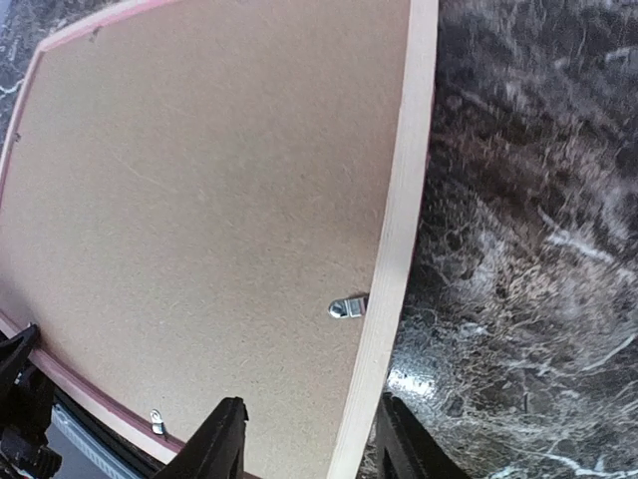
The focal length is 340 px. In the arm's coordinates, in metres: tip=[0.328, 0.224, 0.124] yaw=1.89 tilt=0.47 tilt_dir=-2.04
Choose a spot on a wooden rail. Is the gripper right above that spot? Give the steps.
Wooden rail: at (404, 200)
Going straight down, the gripper lands at: (359, 334)
Error right in the image ≈ 0.018 m
Error up in the image ≈ 0.062 m
Image right, in the arm's axes = (cos(yaw), sin(yaw)) = (cos(1.89), sin(1.89)) = (-0.314, 0.949)
Image up, in the arm's axes = (-sin(yaw), cos(yaw)) = (-0.949, -0.314)
Move = error right × image right + error up × image up = 0.018 × (-0.314, 0.949) + 0.062 × (-0.949, -0.314) = (-0.064, -0.002) m
Target = tip + move = (0.328, 0.224) + (-0.064, -0.002) = (0.264, 0.222) m
Distance to move = √((-0.064)² + (-0.002)²) = 0.064 m
Lined up (within 0.02 m)? 0.064 ≥ 0.02, so no
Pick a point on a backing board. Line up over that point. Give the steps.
Backing board: at (199, 200)
Going straight down, the gripper lands at: (359, 334)
Error right in the image ≈ -0.096 m
Error up in the image ≈ 0.064 m
Image right, in the arm's axes = (cos(yaw), sin(yaw)) = (cos(1.89), sin(1.89)) = (-0.314, 0.949)
Image up, in the arm's axes = (-sin(yaw), cos(yaw)) = (-0.949, -0.314)
Move = error right × image right + error up × image up = -0.096 × (-0.314, 0.949) + 0.064 × (-0.949, -0.314) = (-0.031, -0.111) m
Target = tip + move = (0.328, 0.224) + (-0.031, -0.111) = (0.297, 0.113) m
Distance to move = √((-0.031)² + (-0.111)²) = 0.115 m
Already lined up (within 0.02 m)? 0.115 ≥ 0.02, so no
